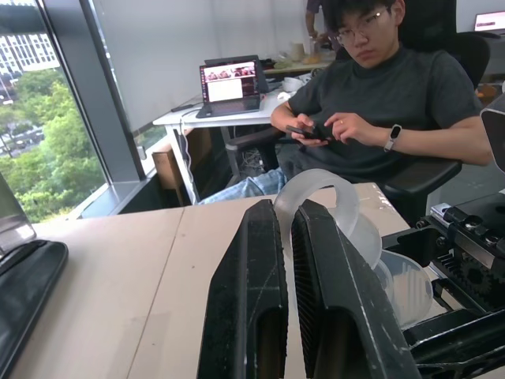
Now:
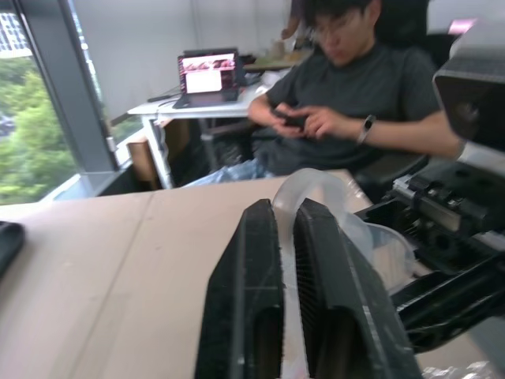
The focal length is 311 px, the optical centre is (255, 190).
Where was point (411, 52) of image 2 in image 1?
[439, 55]
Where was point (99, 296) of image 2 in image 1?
[141, 317]
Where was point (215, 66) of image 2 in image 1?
[235, 74]
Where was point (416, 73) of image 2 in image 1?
[445, 77]
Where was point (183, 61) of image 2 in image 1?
[204, 70]
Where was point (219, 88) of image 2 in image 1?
[240, 96]
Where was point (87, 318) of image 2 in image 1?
[132, 340]
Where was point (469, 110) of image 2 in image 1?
out of view
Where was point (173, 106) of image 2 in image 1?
[196, 116]
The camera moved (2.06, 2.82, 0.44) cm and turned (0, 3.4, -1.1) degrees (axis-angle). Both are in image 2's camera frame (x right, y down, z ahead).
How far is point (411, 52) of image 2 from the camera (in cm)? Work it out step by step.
Same point in image 1: (439, 55)
Lens distortion: small
With the camera's turn undone = (439, 55) rotated by (0, -3.4, 1.1) degrees = (417, 63)
Shift in y = 63 − 52 = 11 px
Pixels from centre = 63 − 190 = -127 px
Depth = (focal length × move down − pixels from centre × move ahead) / shift = (311 × 2.82 − (-127) × 0.44) / 11 = (877.02 − (-55.88)) / 11 = 932.9 / 11 = 84.8 cm
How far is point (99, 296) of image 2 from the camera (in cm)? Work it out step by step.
Same point in image 1: (141, 317)
Lens distortion: small
With the camera's turn undone = (141, 317) rotated by (0, -3.4, 1.1) degrees = (117, 318)
Shift in y = 318 − 296 = 22 px
Pixels from centre = 318 − 190 = 128 px
Depth = (focal length × move down − pixels from centre × move ahead) / shift = (311 × 2.82 − 128 × 0.44) / 22 = (877.02 − 56.32) / 22 = 820.7 / 22 = 37.3 cm
